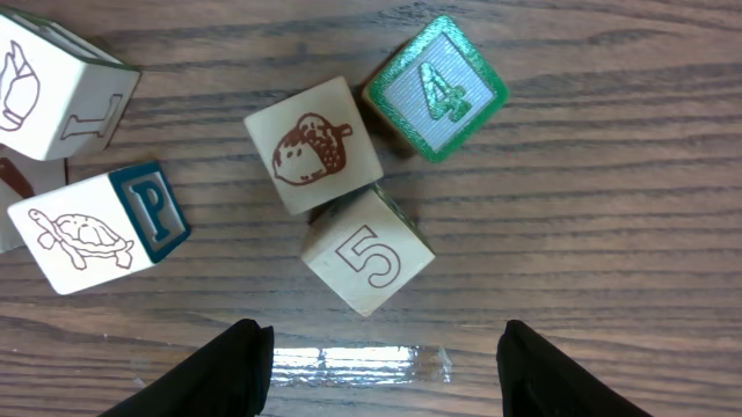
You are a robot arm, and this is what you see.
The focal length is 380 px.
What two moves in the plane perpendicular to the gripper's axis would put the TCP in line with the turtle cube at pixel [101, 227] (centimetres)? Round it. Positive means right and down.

-8, -2

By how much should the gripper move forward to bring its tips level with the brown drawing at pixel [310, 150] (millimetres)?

29

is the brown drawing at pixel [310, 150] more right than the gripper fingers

no

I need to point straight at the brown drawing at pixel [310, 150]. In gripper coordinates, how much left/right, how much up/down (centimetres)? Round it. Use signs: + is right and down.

-2, -4

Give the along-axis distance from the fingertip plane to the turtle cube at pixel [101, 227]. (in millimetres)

22

